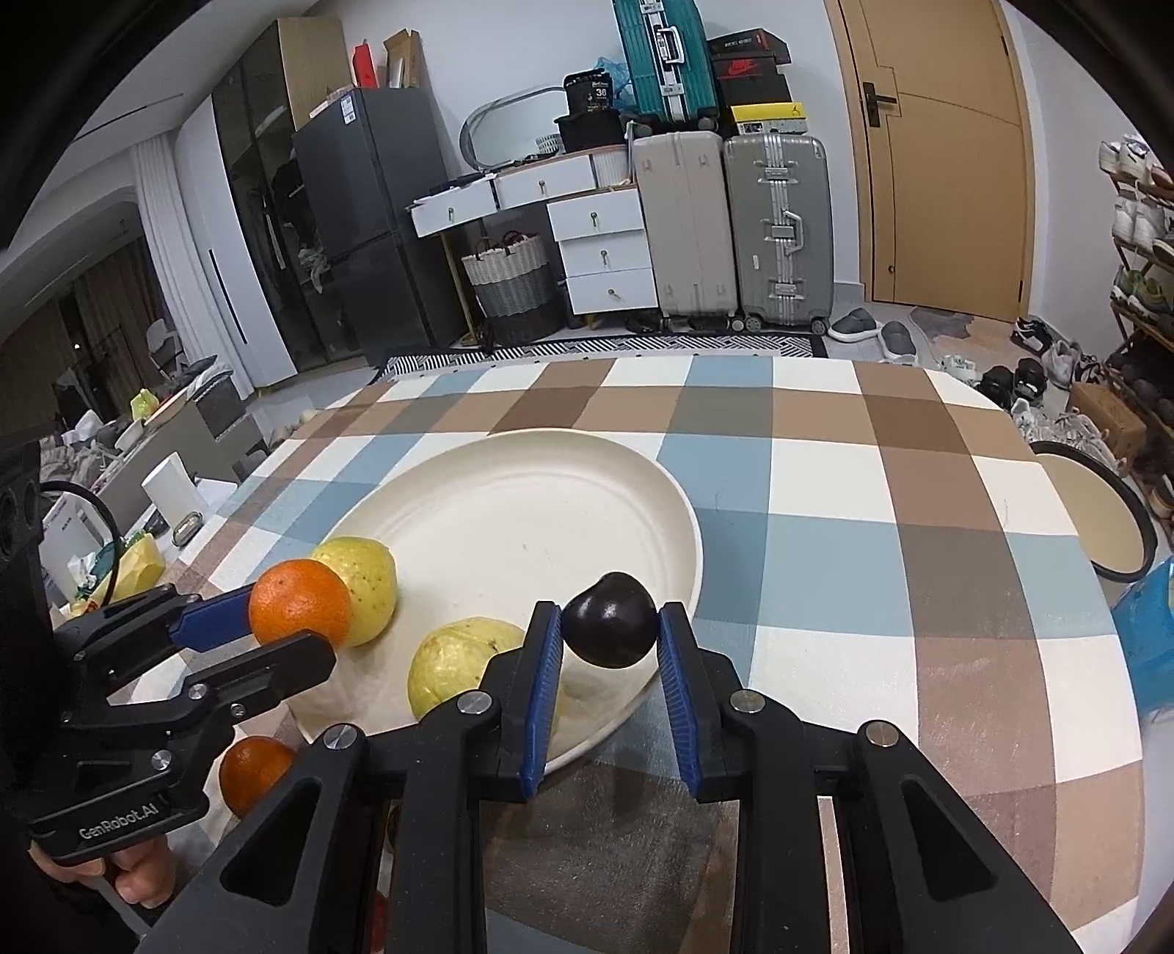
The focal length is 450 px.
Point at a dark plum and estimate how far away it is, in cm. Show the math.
Position in the image: (610, 621)
Endpoints: (574, 653), (651, 596)
Size in pixels = √((651 - 574)² + (653 - 596)²) = 96 px
Physical size ≈ 2.6 cm
Depth = focal length · physical size / size in pixels = 450 · 2.6 / 96 = 12.2 cm
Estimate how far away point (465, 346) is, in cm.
215.4
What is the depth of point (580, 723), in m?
0.142
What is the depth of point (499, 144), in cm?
172.4
